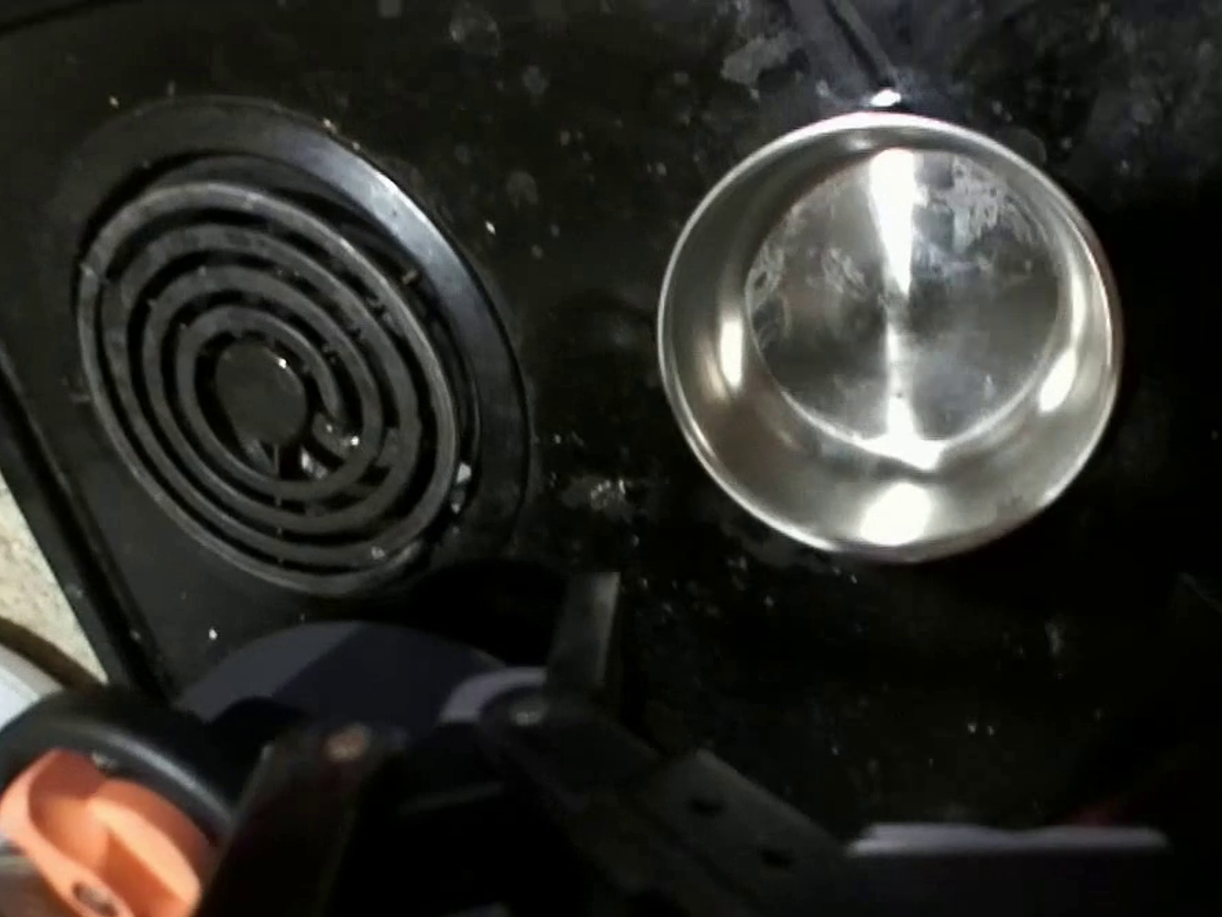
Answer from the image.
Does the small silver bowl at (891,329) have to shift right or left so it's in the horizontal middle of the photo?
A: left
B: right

A

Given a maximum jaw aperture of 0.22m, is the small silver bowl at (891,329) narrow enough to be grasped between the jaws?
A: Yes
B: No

A

